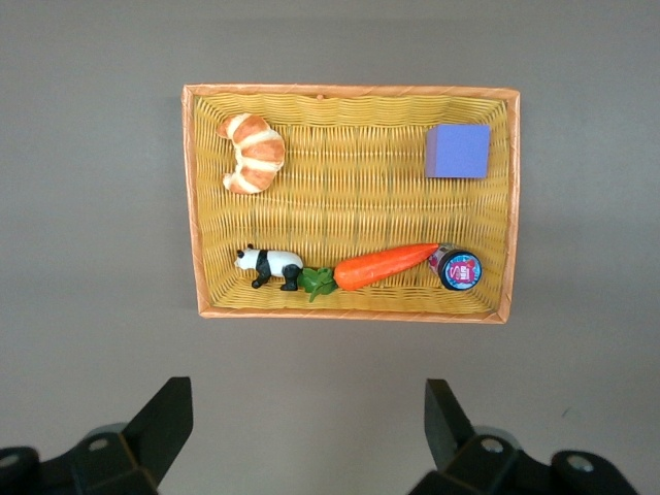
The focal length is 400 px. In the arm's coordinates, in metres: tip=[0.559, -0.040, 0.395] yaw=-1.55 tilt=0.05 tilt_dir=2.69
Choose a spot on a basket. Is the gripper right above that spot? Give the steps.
Basket: pixel (352, 193)
Spot straight below the gripper: (332, 260)
Error right in the picture ≈ 0.029 m
Error up in the picture ≈ 0.090 m
Picture right, in the arm's axes = (cos(yaw), sin(yaw)) = (cos(-1.55), sin(-1.55)) = (0.021, -1.000)
Picture up, in the arm's axes = (-sin(yaw), cos(yaw)) = (1.000, 0.021)
Move = error right · picture right + error up · picture up = 0.029 · (0.021, -1.000) + 0.090 · (1.000, 0.021) = (0.091, -0.027) m
Goal = tip + move = (0.559, -0.040) + (0.091, -0.027) = (0.650, -0.067) m
Length of the move = √(0.091² + (-0.027)²) = 0.095 m
Lined up (within 0.02 m)? 0.095 ≥ 0.02, so no
